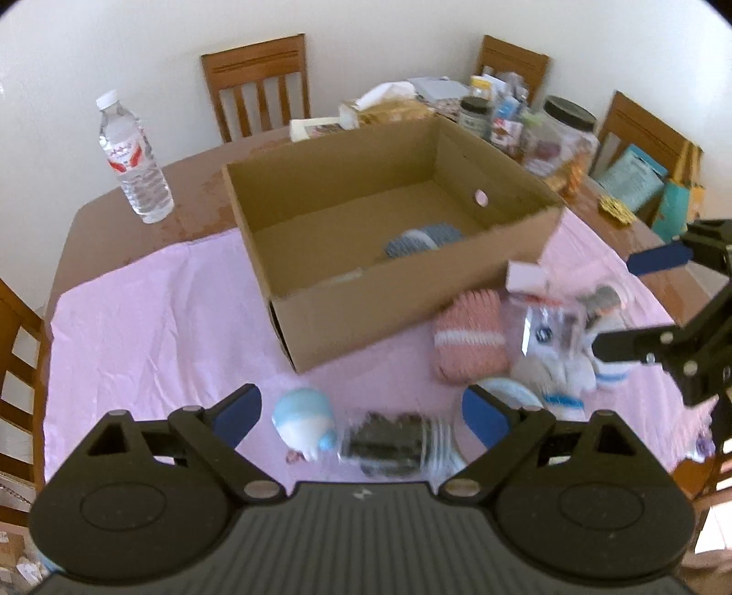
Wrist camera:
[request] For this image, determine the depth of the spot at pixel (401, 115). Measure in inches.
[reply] 19.7 inches.
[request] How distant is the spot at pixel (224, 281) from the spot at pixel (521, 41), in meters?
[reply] 1.520 meters.
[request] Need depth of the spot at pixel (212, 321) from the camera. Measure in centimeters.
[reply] 32.9 centimeters.
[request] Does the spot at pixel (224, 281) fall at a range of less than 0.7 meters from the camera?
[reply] Yes.
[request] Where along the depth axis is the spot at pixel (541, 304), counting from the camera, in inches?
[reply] 10.1 inches.
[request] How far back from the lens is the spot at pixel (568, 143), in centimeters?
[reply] 41.0 centimeters.
